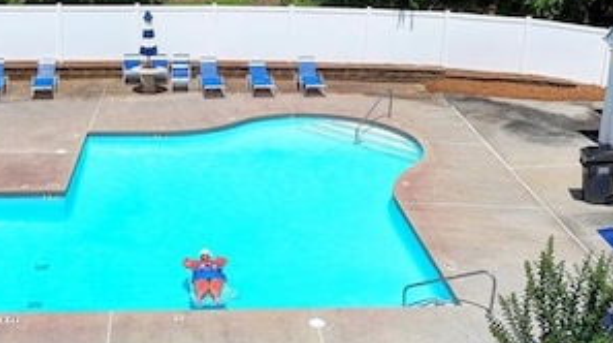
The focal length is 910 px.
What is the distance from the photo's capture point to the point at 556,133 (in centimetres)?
2455

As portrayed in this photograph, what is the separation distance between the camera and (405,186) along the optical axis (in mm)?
20548

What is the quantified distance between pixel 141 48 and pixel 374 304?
44.2 feet

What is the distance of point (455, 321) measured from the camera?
15.1 metres

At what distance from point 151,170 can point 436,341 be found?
1009cm

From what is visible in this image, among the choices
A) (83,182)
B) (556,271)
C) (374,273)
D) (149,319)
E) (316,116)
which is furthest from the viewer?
(316,116)

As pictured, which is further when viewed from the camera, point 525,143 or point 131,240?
point 525,143

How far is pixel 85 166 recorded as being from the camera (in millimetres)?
22127

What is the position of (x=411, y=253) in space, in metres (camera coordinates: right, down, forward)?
(2.05, 1.61, 18.41)

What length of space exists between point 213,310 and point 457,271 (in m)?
4.58

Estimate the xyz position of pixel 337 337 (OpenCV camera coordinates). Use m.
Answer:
(0.46, 2.59, 14.38)

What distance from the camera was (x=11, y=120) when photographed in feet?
78.2

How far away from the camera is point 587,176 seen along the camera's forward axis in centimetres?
1990

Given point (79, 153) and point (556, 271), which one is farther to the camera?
point (79, 153)

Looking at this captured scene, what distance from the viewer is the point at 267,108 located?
25.8 m

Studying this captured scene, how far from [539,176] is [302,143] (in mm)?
6249

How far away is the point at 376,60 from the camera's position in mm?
28669

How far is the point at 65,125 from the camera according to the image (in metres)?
23.7

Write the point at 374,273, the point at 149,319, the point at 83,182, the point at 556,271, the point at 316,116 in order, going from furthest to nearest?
1. the point at 316,116
2. the point at 83,182
3. the point at 374,273
4. the point at 149,319
5. the point at 556,271

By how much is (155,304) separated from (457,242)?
5.88m

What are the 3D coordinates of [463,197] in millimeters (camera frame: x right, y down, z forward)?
(3338, 550, 20137)

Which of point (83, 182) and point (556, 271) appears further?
point (83, 182)

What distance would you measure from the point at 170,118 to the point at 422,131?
22.0ft
